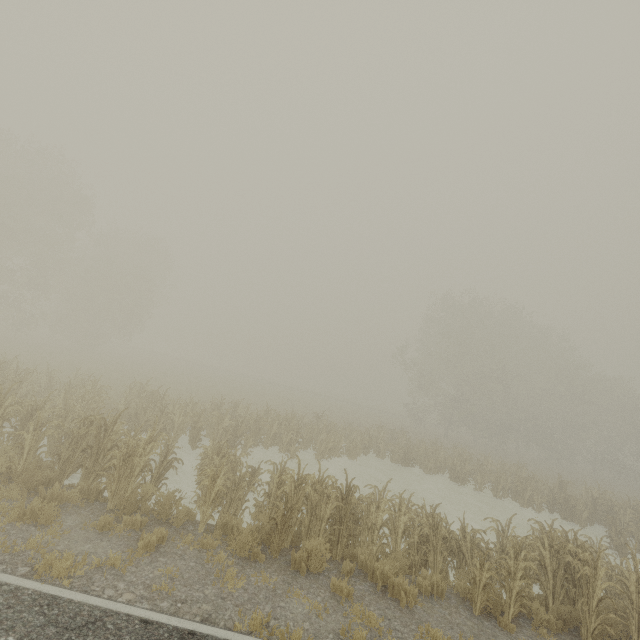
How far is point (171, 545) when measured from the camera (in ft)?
22.0

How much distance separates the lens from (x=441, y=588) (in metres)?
7.23

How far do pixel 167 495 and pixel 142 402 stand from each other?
805 cm

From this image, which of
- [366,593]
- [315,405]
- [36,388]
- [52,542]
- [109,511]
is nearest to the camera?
[52,542]

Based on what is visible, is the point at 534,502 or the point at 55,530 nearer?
the point at 55,530

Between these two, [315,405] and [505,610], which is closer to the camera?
[505,610]

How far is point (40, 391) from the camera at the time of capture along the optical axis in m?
15.3

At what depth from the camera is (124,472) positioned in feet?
25.0

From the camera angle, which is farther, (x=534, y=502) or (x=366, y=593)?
(x=534, y=502)

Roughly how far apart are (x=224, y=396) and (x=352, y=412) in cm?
1969

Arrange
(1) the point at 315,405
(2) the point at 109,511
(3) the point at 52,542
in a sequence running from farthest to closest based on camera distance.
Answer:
(1) the point at 315,405
(2) the point at 109,511
(3) the point at 52,542

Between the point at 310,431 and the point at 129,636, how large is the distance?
572 inches

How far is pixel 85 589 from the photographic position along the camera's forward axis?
5.06 m

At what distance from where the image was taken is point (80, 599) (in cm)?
471

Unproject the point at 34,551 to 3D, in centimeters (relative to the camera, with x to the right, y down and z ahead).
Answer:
(-500, 406, 561)

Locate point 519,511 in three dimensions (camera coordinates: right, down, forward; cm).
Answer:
(1111, 1067, 1783)
